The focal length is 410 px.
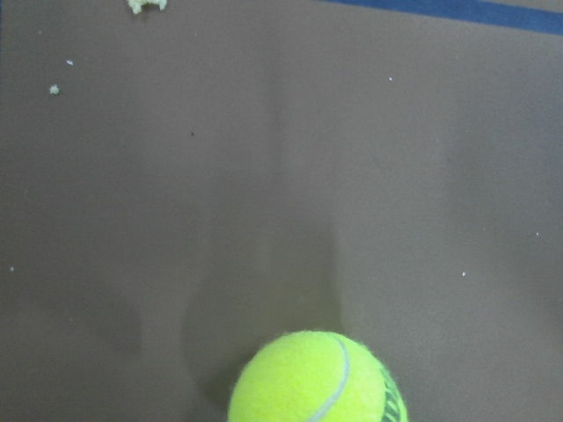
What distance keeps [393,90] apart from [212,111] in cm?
8.0

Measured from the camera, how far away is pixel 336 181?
183 millimetres

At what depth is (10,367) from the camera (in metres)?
0.18

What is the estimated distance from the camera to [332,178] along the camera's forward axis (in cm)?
18.2

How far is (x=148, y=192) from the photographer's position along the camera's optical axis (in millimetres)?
177

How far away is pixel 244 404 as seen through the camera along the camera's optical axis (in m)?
0.15

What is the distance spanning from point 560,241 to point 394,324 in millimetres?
89

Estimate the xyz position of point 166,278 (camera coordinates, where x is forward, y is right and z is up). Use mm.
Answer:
(180, -51, -29)

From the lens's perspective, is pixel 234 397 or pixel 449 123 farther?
pixel 449 123

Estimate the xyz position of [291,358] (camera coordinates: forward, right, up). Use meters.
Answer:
(0.155, 0.004, -0.055)

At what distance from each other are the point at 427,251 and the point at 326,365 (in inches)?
2.92

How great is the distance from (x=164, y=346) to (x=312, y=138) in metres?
0.11

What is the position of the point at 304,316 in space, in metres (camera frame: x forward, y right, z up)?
(0.187, 0.011, -0.047)

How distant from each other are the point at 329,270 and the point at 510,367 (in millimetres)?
102

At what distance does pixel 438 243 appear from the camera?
189 millimetres

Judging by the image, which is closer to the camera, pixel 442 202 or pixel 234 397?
pixel 234 397

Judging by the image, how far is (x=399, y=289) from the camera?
0.621ft

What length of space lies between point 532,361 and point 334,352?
0.369ft

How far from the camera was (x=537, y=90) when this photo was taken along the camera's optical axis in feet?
0.61

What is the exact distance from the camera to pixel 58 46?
16.8 cm
